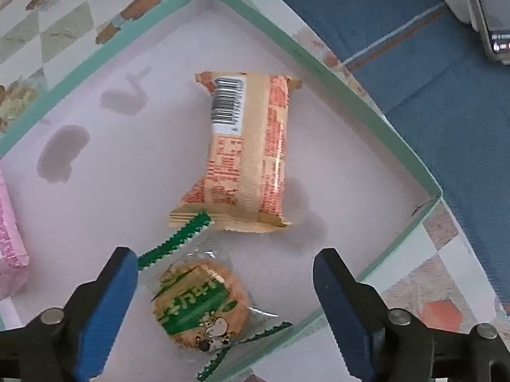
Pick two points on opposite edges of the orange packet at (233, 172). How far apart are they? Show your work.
True span ≈ 9.0 cm
Edge pixels: (229, 230), (240, 72)
Span in the image = √((240 − 229)² + (230 − 72)²) = 158 px
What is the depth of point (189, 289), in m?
0.163
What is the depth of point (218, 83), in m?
0.183
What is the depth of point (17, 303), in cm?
20.4
